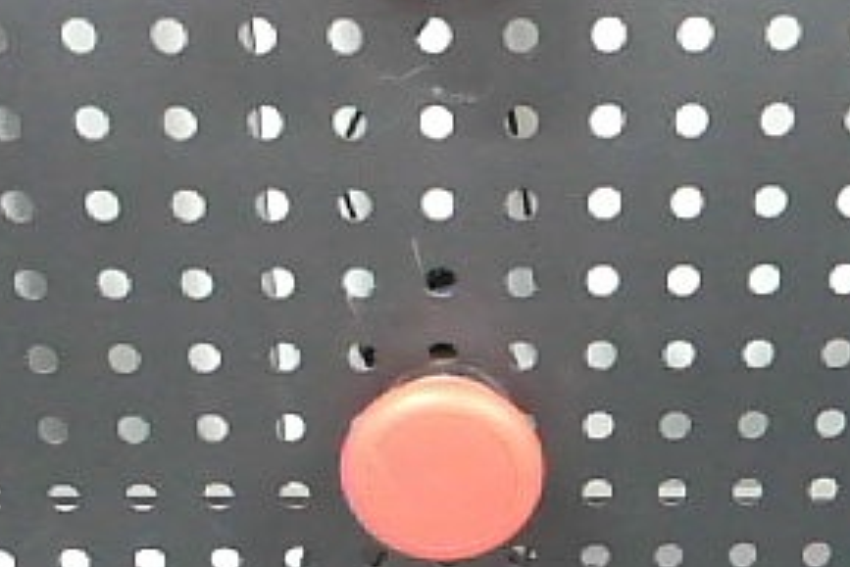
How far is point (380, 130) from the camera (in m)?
0.269
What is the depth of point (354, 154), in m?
0.271
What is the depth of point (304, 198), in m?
0.273
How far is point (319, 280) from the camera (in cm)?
28.1
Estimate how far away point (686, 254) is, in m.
0.279
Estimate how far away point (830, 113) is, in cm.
26.7
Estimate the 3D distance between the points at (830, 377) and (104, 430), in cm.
14.7
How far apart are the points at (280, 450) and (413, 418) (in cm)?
4.1
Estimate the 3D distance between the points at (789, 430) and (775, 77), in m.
0.072
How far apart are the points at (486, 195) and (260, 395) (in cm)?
6.2
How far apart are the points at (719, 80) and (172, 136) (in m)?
0.101
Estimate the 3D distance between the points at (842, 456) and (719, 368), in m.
0.033
